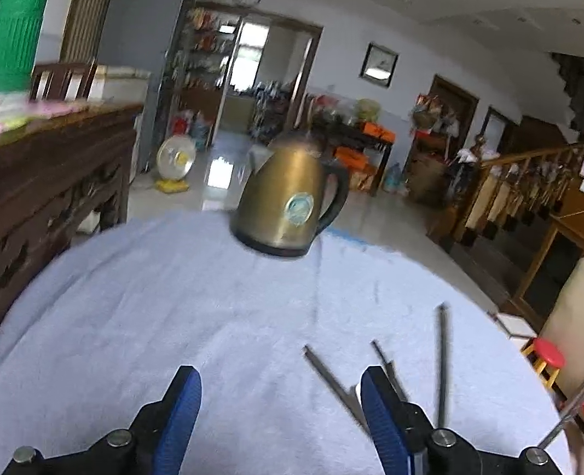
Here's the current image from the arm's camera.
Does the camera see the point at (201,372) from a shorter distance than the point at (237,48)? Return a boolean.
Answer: True
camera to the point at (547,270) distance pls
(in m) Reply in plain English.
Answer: Its depth is about 1.97 m.
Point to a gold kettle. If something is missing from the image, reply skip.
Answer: (290,206)
